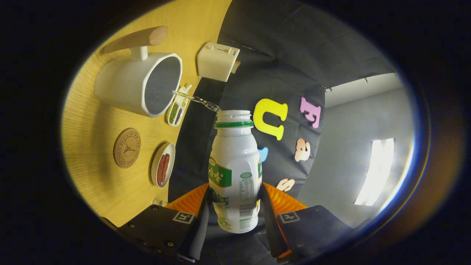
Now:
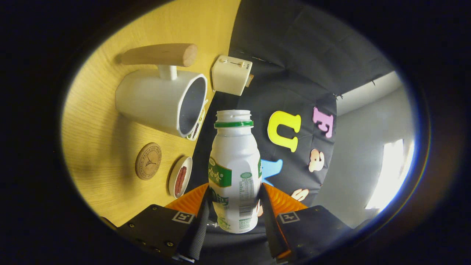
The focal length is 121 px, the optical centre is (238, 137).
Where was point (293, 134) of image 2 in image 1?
[279, 122]
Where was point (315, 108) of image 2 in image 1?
[302, 98]
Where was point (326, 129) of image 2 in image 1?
[313, 119]
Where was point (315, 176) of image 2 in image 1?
[301, 166]
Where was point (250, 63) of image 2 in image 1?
[237, 50]
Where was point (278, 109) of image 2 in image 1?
[264, 97]
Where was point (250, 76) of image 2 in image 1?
[236, 63]
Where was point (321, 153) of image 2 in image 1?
[308, 143]
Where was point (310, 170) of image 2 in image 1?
[296, 159]
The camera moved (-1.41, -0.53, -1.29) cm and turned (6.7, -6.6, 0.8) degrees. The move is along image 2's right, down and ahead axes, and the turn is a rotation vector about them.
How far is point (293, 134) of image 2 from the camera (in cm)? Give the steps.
Same point in image 1: (279, 122)
Lens distortion: too large to triangulate
Depth by eye ≈ 99.2 cm
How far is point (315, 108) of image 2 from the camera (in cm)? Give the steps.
Same point in image 1: (302, 98)
Lens distortion: too large to triangulate
Depth by eye ≈ 109.2 cm
